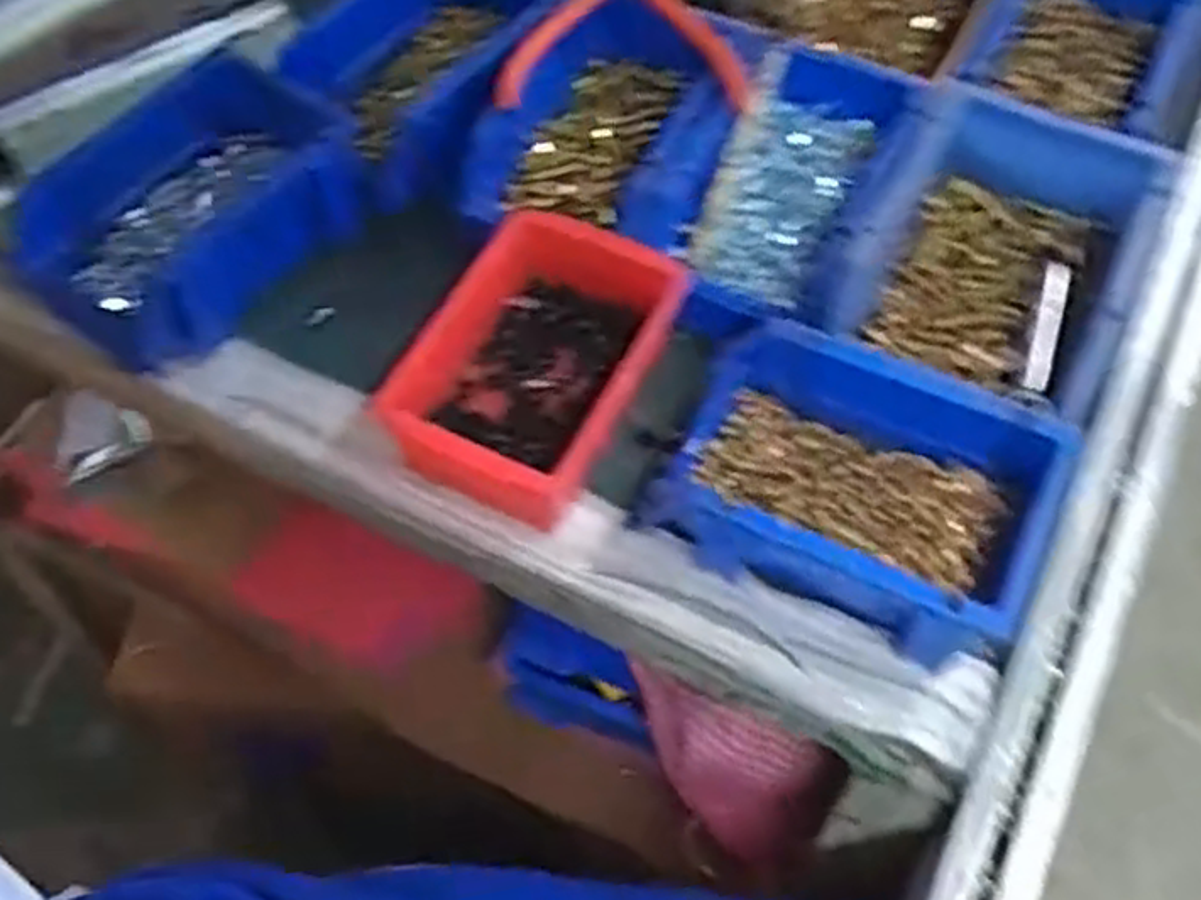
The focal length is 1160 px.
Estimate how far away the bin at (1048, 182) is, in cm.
58.0
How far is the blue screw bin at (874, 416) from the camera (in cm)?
51.2
